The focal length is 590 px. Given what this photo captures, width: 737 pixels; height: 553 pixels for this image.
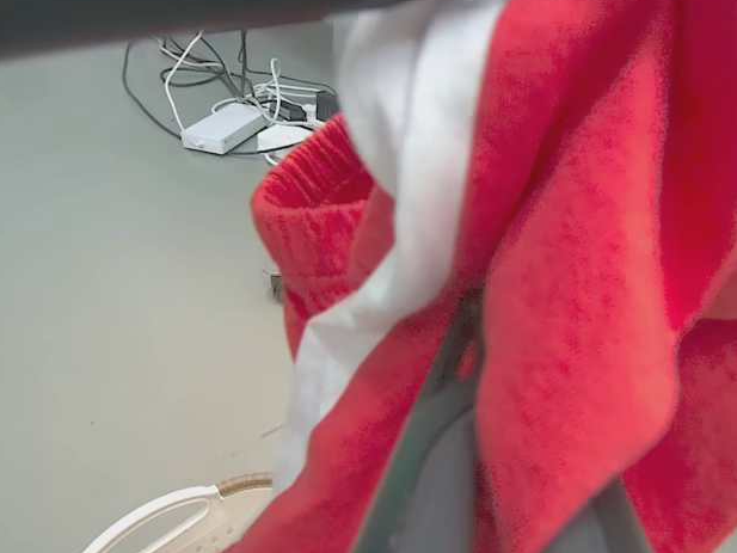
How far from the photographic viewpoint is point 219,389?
782mm

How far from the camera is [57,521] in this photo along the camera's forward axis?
64.8 centimetres

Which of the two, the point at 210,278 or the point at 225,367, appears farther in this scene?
the point at 210,278

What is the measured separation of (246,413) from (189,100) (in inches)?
37.57

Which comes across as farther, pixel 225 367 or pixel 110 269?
pixel 110 269

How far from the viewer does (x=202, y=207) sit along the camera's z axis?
1.118 m

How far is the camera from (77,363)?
82.0 centimetres

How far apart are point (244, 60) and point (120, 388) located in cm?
114.9

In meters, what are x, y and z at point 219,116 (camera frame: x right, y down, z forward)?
(-0.314, -0.347, 1.365)

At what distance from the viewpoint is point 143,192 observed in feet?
3.777

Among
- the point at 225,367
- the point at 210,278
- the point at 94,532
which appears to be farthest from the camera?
the point at 210,278

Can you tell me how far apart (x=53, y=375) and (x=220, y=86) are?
3.102ft

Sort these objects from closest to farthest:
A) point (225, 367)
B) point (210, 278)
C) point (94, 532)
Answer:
point (94, 532), point (225, 367), point (210, 278)

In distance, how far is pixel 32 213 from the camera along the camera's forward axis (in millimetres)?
1090

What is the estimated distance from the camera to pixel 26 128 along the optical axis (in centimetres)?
133.5

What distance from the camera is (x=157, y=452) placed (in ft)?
2.332

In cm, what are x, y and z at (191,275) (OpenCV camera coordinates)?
(-25.9, -0.2, 96.2)

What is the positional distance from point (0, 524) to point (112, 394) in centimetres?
17.3

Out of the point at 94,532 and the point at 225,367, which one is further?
the point at 225,367

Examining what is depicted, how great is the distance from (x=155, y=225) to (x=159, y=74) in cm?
68.6

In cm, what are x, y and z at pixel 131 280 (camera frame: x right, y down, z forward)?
(-33.7, 0.5, 95.1)

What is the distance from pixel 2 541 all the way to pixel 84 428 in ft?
0.446

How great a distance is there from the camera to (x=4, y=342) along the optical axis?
0.850 metres
